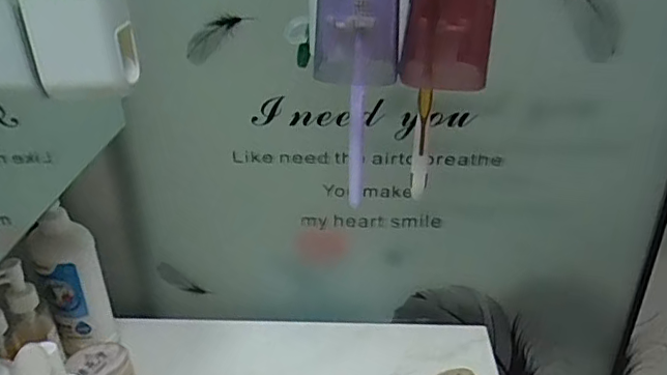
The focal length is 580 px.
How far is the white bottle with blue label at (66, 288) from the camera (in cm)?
62.9
